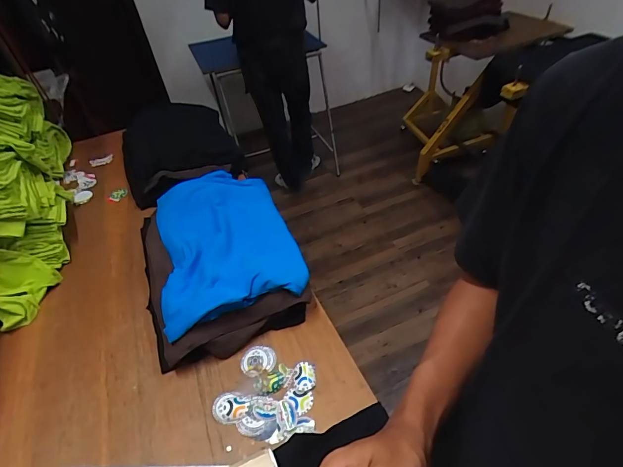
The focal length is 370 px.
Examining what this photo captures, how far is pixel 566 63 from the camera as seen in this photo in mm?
279

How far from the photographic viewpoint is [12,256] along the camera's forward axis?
0.901 m

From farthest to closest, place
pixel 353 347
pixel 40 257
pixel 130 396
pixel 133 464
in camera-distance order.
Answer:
pixel 353 347 → pixel 40 257 → pixel 130 396 → pixel 133 464

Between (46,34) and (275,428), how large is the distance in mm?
1912

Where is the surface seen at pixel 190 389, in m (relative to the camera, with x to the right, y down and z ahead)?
(-0.240, 0.311, 0.744)

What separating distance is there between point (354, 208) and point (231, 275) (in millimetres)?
1638

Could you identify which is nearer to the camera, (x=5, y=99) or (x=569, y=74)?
(x=569, y=74)

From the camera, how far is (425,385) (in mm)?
366

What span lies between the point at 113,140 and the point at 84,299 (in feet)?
2.456

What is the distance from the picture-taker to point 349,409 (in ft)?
2.298

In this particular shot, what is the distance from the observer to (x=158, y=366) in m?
0.784

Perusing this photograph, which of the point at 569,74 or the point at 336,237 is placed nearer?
the point at 569,74

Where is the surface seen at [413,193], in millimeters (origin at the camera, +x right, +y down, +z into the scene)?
(674, -264, 2474)

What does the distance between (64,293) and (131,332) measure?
235 millimetres

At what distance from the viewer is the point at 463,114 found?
2.316 m

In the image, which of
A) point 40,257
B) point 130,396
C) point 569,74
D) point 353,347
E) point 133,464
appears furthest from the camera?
point 353,347

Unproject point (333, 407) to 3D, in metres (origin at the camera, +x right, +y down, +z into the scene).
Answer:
(0.042, 0.329, 0.704)

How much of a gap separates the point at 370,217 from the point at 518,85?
103.6 centimetres

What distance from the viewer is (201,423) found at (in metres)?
0.696

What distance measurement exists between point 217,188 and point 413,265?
4.096 feet

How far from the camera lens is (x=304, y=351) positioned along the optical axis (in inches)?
31.05

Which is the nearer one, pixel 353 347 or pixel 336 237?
pixel 353 347

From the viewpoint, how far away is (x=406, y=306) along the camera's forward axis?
5.943ft
